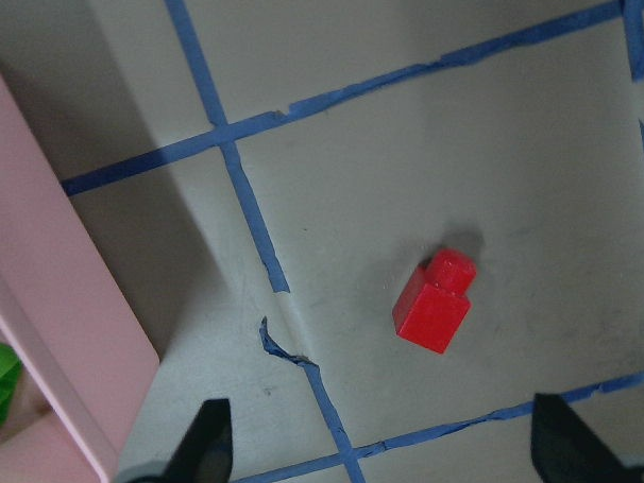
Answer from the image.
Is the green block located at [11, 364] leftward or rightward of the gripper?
left
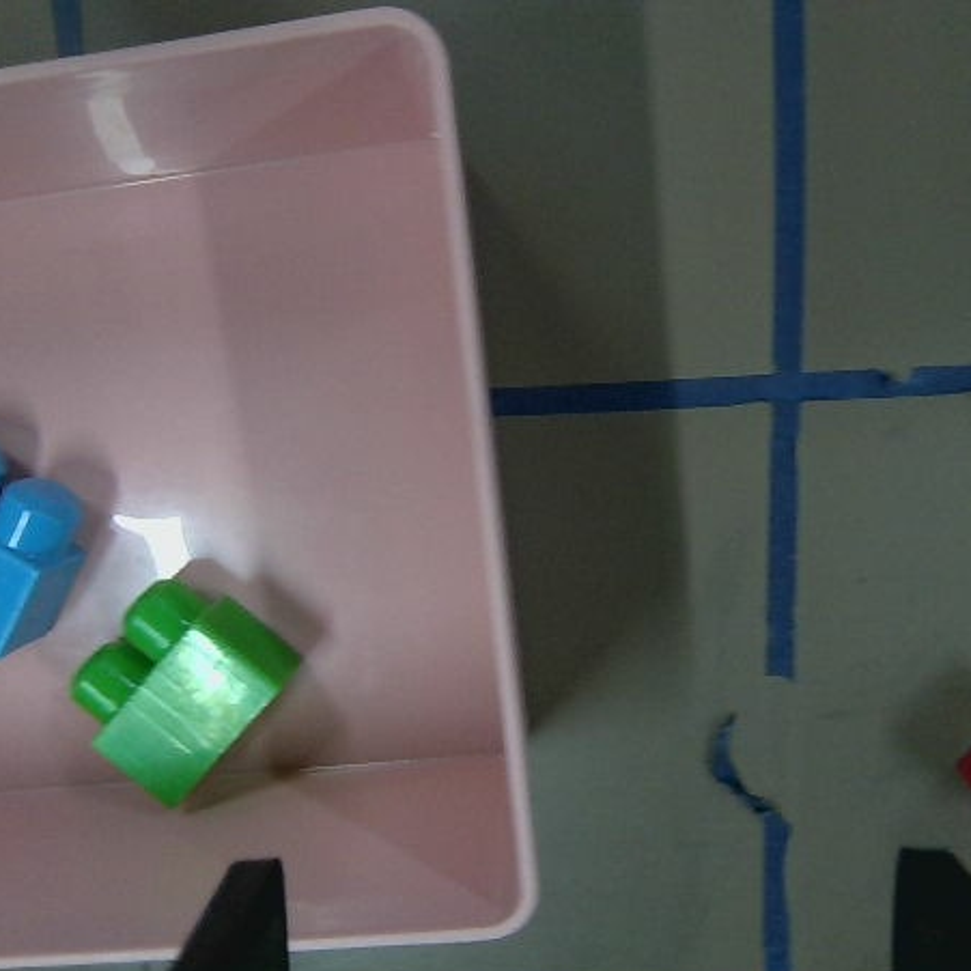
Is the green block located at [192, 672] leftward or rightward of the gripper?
left
